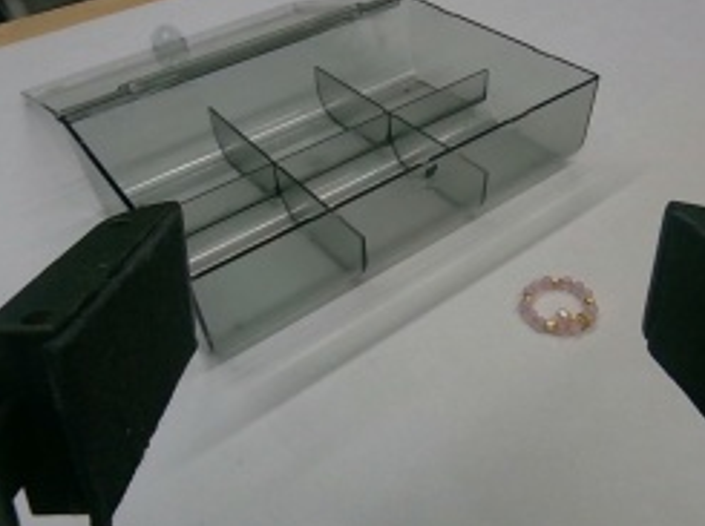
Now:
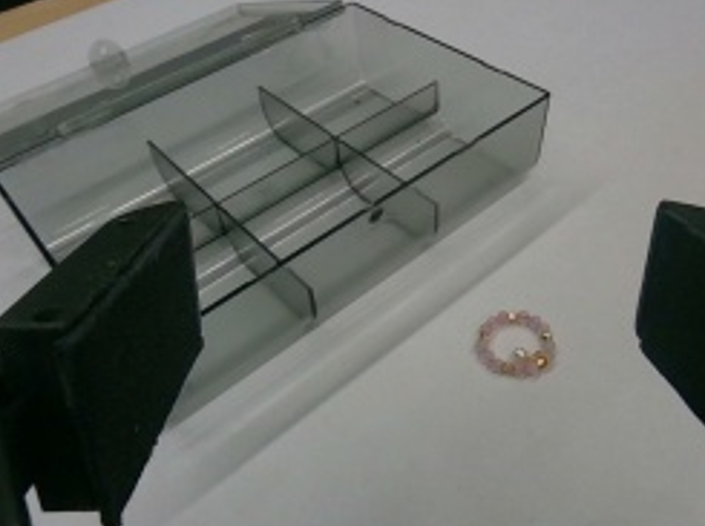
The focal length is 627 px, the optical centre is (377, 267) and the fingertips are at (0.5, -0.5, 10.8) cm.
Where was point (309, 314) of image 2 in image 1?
[358, 267]
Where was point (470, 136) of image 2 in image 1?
[519, 111]
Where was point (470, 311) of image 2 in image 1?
[515, 275]
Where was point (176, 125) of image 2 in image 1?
[237, 99]
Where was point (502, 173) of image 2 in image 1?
[547, 157]
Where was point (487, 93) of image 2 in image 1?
[537, 77]
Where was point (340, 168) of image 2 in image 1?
[391, 143]
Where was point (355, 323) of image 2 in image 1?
[402, 280]
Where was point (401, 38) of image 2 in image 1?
[454, 28]
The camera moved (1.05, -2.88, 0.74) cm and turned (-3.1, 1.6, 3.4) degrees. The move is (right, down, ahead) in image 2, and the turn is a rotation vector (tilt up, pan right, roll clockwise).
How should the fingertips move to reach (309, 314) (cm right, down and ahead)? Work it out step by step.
Match in image 1: (358, 267)
Lens distortion: small
Without the rotation = (358, 267) rotated by (3.1, -1.6, -3.4) degrees = (339, 235)
Disparity in y = 235 - 314 = -79 px
Pixels from centre = 235 - 267 = -32 px
Depth = (focal length · move down - pixels from centre · move ahead) / disparity = (627 · (-2.88) - (-32) · 0.74) / (-79) = (-1805.76 - (-23.68)) / (-79) = -1782.08 / (-79) = 22.6 cm
Right of the camera = (x - centre x) · depth / focal length = (309 - 377) · 22.6 / 627 = -2.5 cm
Down from the camera = (y - centre y) · depth / focal length = (314 - 267) · 22.6 / 627 = 1.7 cm
From the fingertips = (right, down, depth) - fingertips = (-2.5, 1.7, 22.6) - (0.5, -0.5, 10.8) = (-3.0, 2.2, 11.8) cm
Is that point where the fingertips would close? no
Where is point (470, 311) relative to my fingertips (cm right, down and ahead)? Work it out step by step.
Match in image 1: (515, 275)
Lens distortion: small
Without the rotation = (515, 275) rotated by (3.1, -1.6, -3.4) degrees = (496, 233)
Disparity in y = 233 - 311 = -78 px
Pixels from centre = 233 - 267 = -34 px
Depth = (focal length · move down - pixels from centre · move ahead) / disparity = (627 · (-2.88) - (-34) · 0.74) / (-78) = (-1805.76 - (-25.16)) / (-78) = -1780.6 / (-78) = 22.8 cm
Right of the camera = (x - centre x) · depth / focal length = (470 - 377) · 22.8 / 627 = 3.4 cm
Down from the camera = (y - centre y) · depth / focal length = (311 - 267) · 22.8 / 627 = 1.6 cm
From the fingertips = (right, down, depth) - fingertips = (3.4, 1.6, 22.8) - (0.5, -0.5, 10.8) = (2.9, 2.1, 12.0) cm
Is that point where the fingertips would close? no
